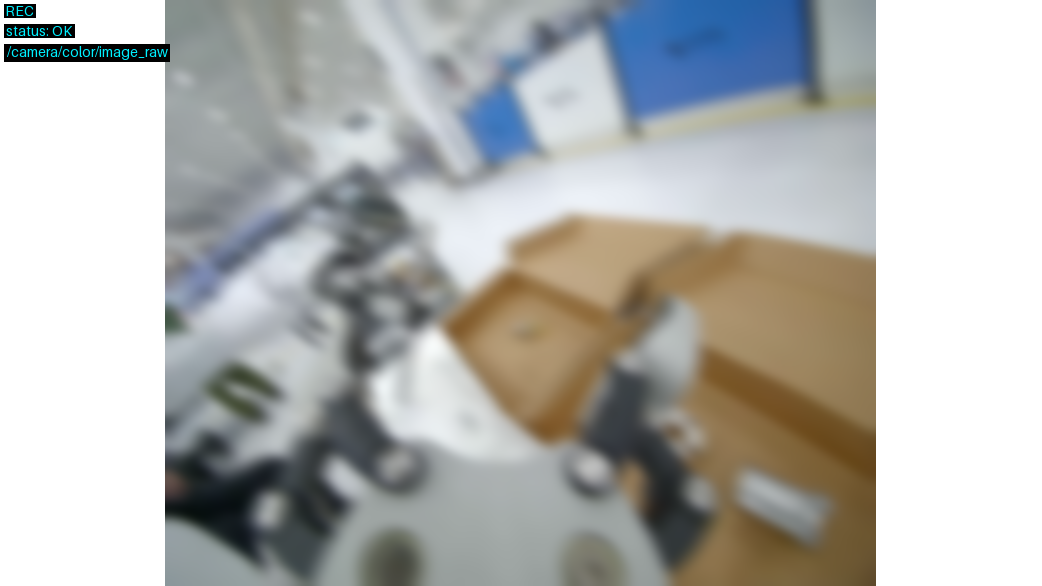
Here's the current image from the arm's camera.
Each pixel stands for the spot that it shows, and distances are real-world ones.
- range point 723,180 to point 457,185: 3.86 m.
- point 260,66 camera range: 3.00 m.
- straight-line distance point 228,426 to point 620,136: 5.04 m.
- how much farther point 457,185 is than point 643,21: 2.41 m.
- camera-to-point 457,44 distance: 4.21 m.
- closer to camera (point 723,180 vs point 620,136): Point 723,180.
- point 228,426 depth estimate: 2.35 m.
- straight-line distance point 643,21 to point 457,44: 3.19 m.
